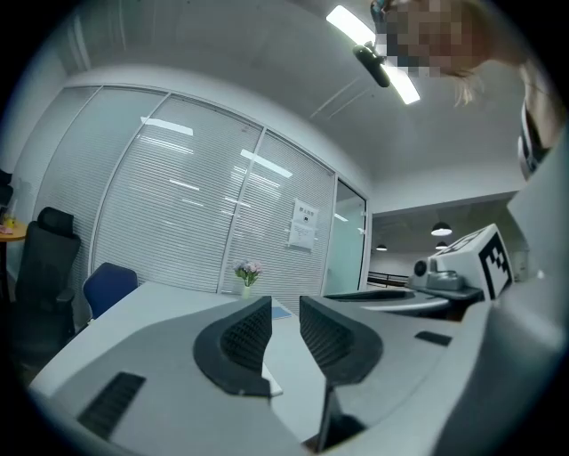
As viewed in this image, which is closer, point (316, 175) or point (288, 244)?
point (288, 244)

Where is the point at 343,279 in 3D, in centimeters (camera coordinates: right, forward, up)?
(82.8, 175.2, -71.8)

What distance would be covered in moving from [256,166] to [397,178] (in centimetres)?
236.1

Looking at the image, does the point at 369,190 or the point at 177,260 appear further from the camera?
the point at 369,190

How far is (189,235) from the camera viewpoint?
33.45 inches

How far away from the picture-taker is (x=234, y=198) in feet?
3.426

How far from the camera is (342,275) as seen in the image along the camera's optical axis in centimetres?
174.2

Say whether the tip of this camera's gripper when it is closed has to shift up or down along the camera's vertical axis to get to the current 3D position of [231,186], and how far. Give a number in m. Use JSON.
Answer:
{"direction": "up", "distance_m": 0.408}

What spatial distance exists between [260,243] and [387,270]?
6.104 metres

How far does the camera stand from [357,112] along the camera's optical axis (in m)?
1.705

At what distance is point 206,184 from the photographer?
3.064ft

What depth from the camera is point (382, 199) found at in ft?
6.623

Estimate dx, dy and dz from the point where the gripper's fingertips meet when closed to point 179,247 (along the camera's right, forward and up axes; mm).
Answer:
(-772, 693, -76)

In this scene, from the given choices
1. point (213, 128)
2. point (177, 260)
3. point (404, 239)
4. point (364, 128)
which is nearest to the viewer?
point (177, 260)

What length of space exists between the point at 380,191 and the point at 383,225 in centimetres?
321.9

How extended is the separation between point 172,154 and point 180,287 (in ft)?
3.372

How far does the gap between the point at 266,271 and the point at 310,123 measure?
2.007 meters

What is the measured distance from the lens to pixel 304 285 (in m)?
1.310

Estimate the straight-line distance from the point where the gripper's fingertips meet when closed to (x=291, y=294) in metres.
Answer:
1.261

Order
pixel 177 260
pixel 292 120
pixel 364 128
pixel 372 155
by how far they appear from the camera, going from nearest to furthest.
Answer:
pixel 177 260 → pixel 292 120 → pixel 364 128 → pixel 372 155

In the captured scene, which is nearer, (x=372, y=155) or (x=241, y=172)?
(x=241, y=172)

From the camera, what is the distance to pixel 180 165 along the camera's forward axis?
0.828 metres

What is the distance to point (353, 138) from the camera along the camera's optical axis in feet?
6.974

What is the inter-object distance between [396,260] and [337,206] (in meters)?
5.128

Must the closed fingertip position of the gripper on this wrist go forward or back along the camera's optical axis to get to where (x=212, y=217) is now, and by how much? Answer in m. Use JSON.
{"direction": "forward", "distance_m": 0.837}

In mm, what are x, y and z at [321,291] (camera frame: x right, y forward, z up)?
(405, 1403, -711)

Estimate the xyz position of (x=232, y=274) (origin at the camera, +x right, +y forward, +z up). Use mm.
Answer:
(-423, 988, -364)
